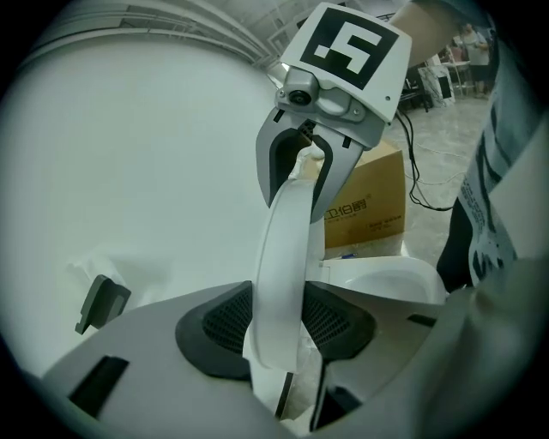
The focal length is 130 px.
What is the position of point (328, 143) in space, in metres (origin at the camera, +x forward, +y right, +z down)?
(0.102, 0.047, -0.067)

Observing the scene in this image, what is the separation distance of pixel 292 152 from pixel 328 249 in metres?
1.078

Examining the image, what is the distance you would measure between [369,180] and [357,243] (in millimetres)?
569

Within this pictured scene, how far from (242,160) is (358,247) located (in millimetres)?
1063

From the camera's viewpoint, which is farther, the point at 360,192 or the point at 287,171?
the point at 360,192

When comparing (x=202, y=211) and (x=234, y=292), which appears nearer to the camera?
(x=234, y=292)

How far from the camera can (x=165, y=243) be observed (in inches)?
14.04

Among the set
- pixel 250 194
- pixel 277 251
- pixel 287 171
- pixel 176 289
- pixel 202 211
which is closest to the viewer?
pixel 277 251

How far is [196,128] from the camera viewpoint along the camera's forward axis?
1.833 feet

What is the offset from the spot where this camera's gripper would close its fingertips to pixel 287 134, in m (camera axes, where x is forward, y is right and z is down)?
(0.005, 0.004, -0.137)

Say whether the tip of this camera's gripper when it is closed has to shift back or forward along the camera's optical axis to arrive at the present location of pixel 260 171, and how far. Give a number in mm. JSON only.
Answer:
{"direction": "forward", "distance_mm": 33}

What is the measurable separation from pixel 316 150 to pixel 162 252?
110.8 centimetres

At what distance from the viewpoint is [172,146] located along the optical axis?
1.446 ft

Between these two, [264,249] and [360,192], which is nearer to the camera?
[264,249]

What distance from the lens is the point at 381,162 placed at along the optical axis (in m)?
0.474

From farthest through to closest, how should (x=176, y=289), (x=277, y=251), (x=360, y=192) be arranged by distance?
(x=360, y=192), (x=176, y=289), (x=277, y=251)

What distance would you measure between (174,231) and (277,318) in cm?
47.5

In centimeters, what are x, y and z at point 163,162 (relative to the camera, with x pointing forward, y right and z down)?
(40.1, -44.9, -22.6)

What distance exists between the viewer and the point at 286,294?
0.292 feet

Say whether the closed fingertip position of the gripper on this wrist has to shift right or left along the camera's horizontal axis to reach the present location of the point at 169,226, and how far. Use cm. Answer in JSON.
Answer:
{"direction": "left", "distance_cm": 38.0}

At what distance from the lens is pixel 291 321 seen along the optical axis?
0.276ft

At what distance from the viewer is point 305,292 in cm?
8.8

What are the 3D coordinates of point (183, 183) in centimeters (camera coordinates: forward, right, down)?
(45.7, -37.8, -14.7)

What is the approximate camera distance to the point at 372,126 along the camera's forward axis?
0.257 ft

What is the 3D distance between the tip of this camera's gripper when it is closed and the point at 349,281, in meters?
0.491

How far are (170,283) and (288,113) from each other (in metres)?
0.528

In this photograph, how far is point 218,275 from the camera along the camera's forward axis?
0.473 metres
